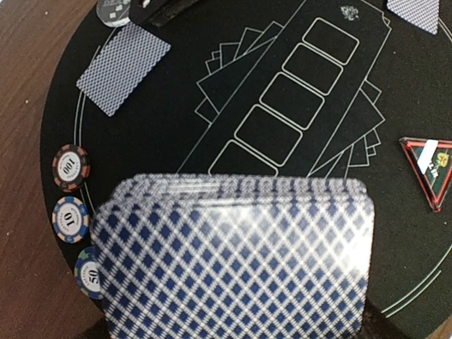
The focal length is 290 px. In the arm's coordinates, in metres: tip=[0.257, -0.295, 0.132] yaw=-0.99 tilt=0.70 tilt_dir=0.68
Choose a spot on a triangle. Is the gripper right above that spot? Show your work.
Triangle: at (434, 159)
Where the gripper would land: (243, 291)
Offset right in the picture ≈ 0.155 m
Offset up in the picture ≈ 0.070 m
Picture right, in the arm's axes = (cos(yaw), sin(yaw)) = (cos(-0.99), sin(-0.99)) = (0.549, -0.836)
Picture up, in the arm's axes = (-sin(yaw), cos(yaw)) = (0.836, 0.549)
Move = offset right · picture right + offset up · picture up = 0.155 · (0.549, -0.836) + 0.070 · (0.836, 0.549) = (0.144, -0.091) m
Goal = tip + move = (0.257, -0.295) + (0.144, -0.091) = (0.401, -0.386) m
Length of the move = √(0.144² + (-0.091)²) = 0.170 m
Lined up (within 0.02 m)? 0.170 ≥ 0.02, so no
